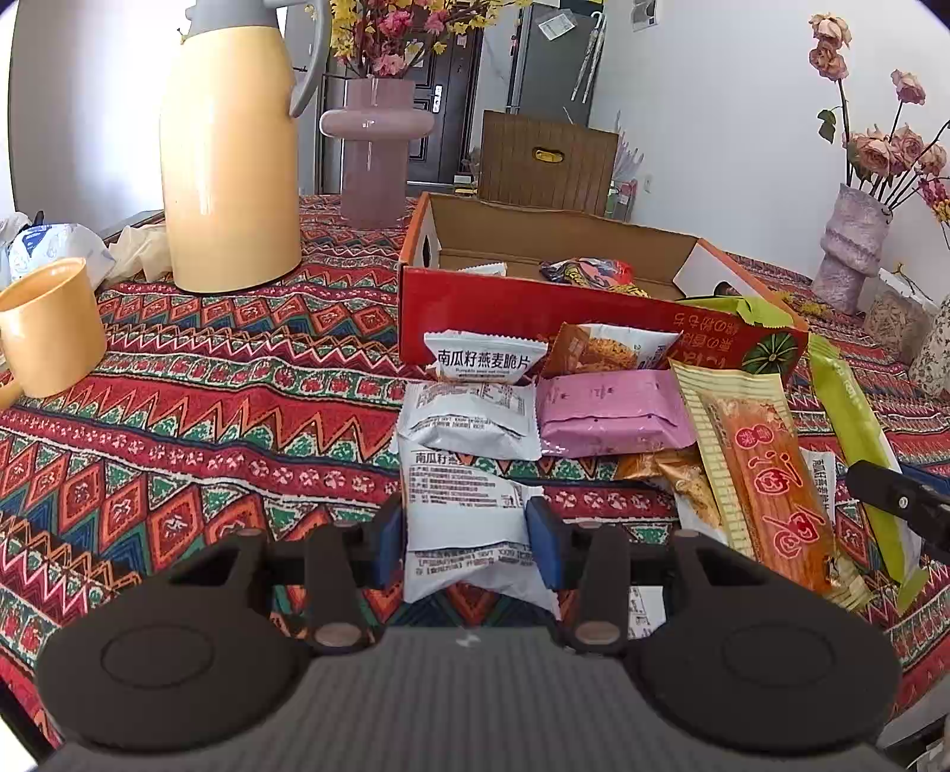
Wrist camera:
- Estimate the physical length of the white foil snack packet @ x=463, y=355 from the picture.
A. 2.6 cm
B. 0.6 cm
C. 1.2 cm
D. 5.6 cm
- D
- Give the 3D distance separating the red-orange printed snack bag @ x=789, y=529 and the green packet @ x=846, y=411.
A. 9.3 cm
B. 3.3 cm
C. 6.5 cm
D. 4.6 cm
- C
